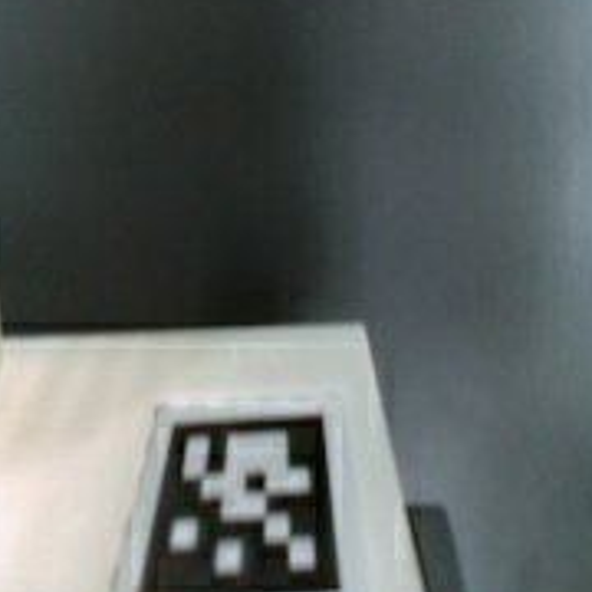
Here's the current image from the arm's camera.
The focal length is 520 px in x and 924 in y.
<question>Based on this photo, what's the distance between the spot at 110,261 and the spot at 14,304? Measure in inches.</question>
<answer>Approx. 0.7 in.</answer>
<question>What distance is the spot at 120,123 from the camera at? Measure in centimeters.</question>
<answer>Approx. 9.4 cm.</answer>
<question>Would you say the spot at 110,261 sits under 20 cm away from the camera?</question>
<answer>Yes.</answer>
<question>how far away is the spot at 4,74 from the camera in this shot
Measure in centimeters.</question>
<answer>Approx. 9.1 cm.</answer>
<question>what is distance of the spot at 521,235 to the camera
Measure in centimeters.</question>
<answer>Approx. 10.1 cm.</answer>
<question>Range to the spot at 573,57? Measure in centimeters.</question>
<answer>Approx. 9.5 cm.</answer>
